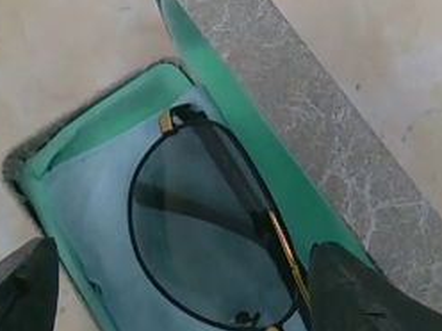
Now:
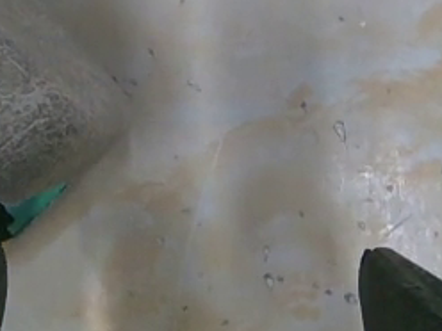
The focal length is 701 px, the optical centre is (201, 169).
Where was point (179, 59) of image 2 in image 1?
out of view
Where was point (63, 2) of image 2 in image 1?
out of view
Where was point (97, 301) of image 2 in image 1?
out of view
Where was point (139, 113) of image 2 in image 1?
out of view
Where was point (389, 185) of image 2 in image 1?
out of view
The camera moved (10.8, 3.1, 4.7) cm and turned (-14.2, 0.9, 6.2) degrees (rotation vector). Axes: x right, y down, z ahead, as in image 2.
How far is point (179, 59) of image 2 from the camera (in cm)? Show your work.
In image 1: out of view, so can't triangulate
Depth by eye ≈ 17.3 cm
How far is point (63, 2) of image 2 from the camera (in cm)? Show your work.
In image 1: out of view, so can't triangulate
Depth by eye ≈ 17.3 cm
